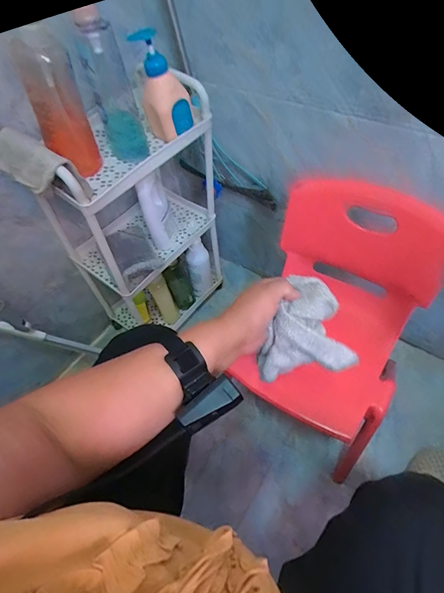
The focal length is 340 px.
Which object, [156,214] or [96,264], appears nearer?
[156,214]

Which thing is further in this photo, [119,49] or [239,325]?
[119,49]

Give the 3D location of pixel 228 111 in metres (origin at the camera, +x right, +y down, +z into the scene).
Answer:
(0.015, -0.403, 0.741)

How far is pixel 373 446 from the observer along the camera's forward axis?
79.7 centimetres

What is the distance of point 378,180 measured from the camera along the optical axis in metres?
0.64

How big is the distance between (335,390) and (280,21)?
0.64 metres

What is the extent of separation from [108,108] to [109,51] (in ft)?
0.25

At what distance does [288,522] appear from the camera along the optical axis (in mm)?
719

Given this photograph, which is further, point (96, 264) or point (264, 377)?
point (96, 264)

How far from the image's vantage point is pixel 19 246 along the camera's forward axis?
2.275 feet

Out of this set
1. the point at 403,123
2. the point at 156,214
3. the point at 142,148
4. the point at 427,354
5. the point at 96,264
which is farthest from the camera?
the point at 427,354

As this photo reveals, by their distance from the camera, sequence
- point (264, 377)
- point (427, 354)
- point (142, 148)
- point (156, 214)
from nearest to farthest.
point (264, 377) < point (142, 148) < point (156, 214) < point (427, 354)

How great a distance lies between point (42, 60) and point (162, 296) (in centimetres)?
57.3

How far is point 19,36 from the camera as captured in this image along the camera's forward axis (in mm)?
431

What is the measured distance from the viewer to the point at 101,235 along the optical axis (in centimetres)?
58.7

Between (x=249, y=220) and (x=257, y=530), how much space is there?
74.9 centimetres

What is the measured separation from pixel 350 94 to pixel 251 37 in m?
0.22

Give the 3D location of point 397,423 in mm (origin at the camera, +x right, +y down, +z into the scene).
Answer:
(430, 309, 832)

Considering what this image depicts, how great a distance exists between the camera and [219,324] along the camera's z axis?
393mm

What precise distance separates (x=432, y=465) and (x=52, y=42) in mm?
1005

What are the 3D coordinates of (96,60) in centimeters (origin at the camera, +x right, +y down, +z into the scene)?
(-18.0, -33.7, 48.7)

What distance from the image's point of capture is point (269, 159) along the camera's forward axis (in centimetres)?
77.4

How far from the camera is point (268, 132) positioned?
0.73m
